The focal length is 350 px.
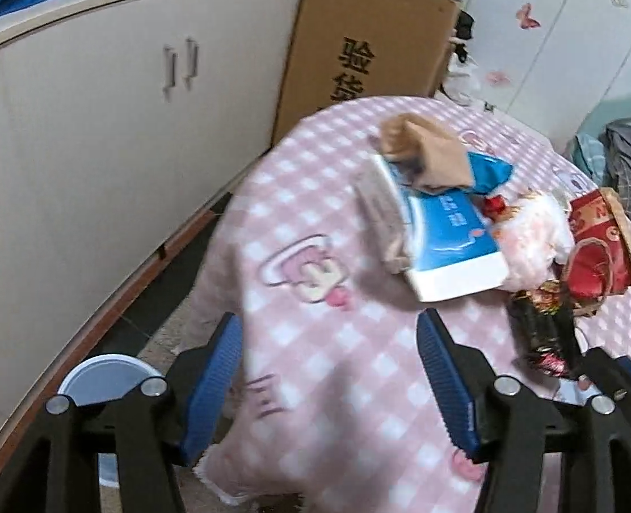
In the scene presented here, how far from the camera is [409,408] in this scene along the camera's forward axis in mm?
163

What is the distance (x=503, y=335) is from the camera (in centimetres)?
20.3

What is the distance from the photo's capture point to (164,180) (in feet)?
2.686

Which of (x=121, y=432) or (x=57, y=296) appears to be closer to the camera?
(x=121, y=432)

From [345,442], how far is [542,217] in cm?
19.9

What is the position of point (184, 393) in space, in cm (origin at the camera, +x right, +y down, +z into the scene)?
(-3.2, 3.4, 7.7)

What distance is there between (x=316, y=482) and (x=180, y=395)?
94 mm

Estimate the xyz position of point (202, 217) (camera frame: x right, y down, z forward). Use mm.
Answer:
(-372, -125, 1100)

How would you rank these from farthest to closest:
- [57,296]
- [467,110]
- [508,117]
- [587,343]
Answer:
[508,117]
[57,296]
[467,110]
[587,343]

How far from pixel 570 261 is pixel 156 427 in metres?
0.287

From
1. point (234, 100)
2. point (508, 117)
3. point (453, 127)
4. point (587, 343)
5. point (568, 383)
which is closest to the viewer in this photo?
point (568, 383)

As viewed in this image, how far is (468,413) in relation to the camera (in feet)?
0.229

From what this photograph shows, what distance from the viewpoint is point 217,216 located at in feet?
3.798

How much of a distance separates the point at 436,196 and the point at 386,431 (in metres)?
0.179

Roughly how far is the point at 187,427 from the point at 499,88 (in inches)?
70.89

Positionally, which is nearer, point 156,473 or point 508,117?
point 156,473

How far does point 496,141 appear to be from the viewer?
0.399m

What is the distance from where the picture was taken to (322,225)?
23.2cm

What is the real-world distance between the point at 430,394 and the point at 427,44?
3.183 feet

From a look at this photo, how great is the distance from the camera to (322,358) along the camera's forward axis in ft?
0.565

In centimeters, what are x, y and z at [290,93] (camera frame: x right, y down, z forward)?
(-8.9, -55.7, 110.8)

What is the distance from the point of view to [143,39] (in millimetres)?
498

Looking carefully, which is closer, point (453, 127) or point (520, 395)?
point (520, 395)
